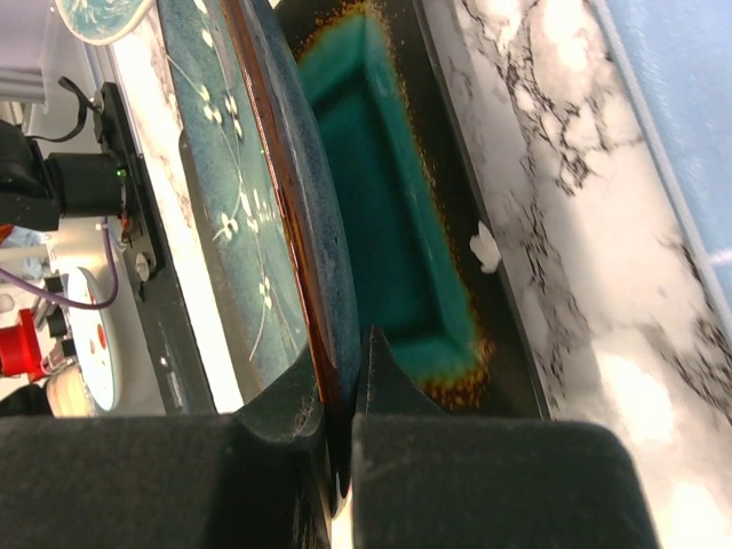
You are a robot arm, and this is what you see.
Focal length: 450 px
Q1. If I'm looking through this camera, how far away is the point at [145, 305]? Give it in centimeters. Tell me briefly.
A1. The estimated depth of the point at [145, 305] from the camera is 48.2 cm.

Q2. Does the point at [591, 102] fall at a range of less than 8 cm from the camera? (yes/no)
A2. no

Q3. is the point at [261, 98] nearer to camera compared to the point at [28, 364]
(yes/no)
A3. yes

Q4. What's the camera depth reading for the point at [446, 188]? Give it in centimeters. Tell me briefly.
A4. The point at [446, 188] lies at roughly 16.2 cm from the camera.

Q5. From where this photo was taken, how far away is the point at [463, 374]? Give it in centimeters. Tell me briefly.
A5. The z-distance from the camera to the point at [463, 374] is 17.3 cm.

